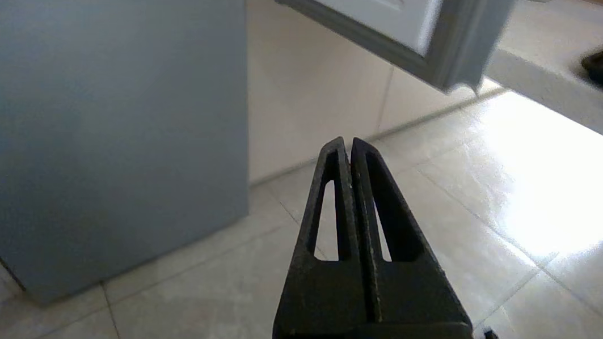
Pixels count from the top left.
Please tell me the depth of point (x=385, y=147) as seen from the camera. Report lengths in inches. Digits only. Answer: 61.5
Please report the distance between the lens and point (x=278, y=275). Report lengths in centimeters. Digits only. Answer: 112.9
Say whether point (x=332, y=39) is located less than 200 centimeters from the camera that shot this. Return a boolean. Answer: True
